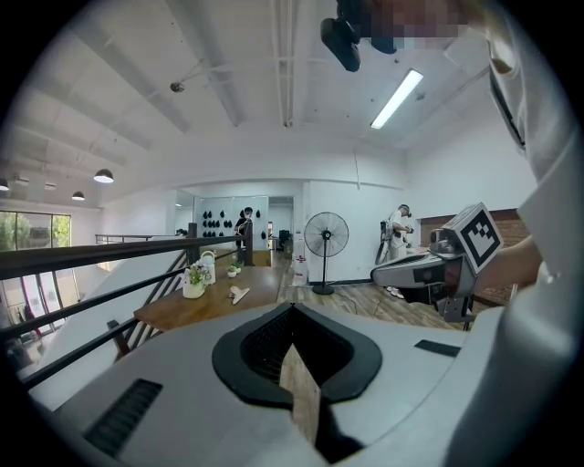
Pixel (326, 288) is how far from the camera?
98.7 inches

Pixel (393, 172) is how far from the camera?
106.3 inches

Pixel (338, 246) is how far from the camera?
95.6 inches

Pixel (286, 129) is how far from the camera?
103.6 inches

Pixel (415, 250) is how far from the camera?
95.2 inches

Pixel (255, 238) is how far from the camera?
180.3 inches

